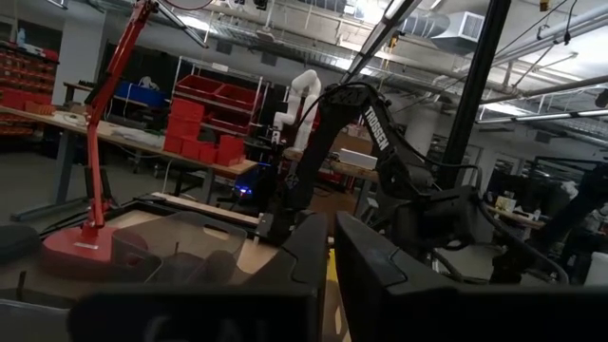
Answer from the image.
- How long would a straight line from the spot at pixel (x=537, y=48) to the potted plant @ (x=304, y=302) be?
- not in view
- i need the depth for the spot at pixel (x=259, y=49)
- 4.87 meters
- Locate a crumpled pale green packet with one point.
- not in view
- How far does the camera sit from the spot at pixel (x=408, y=118)?
- 4.86 meters
- Find any table and give the pixel.
- (x=332, y=309)
